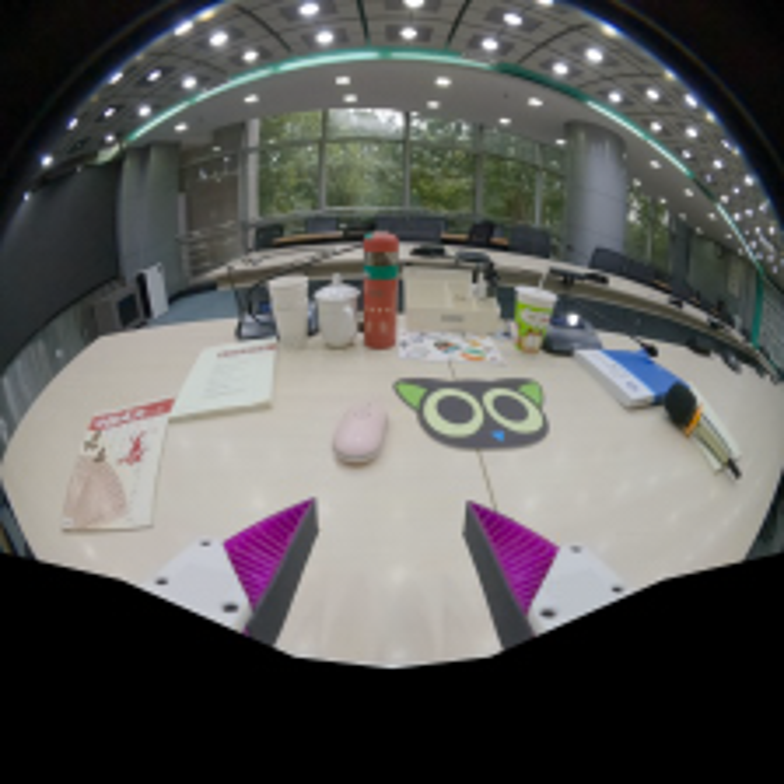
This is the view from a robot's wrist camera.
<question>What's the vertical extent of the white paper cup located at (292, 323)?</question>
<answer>81 mm</answer>
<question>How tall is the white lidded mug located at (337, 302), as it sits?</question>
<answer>122 mm</answer>
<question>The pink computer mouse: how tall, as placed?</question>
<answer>28 mm</answer>
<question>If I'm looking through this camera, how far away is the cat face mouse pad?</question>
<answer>435 mm</answer>
